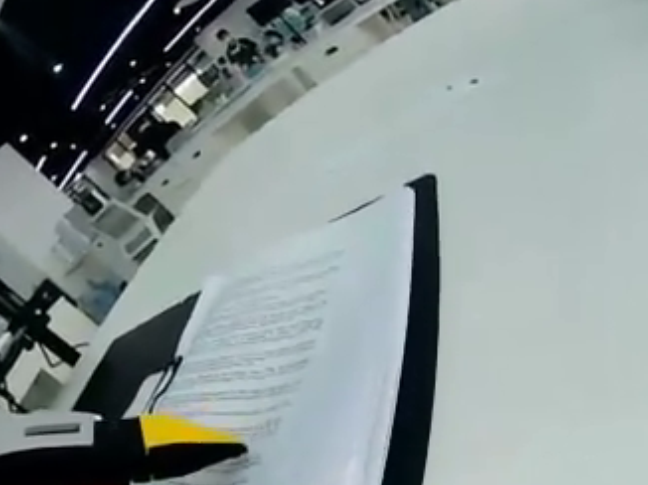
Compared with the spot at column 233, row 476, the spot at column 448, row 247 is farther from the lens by 52 mm.
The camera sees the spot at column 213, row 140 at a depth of 2678 mm.
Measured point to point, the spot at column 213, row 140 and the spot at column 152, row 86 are 3450 mm apart.
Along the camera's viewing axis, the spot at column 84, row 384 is 485 mm out.
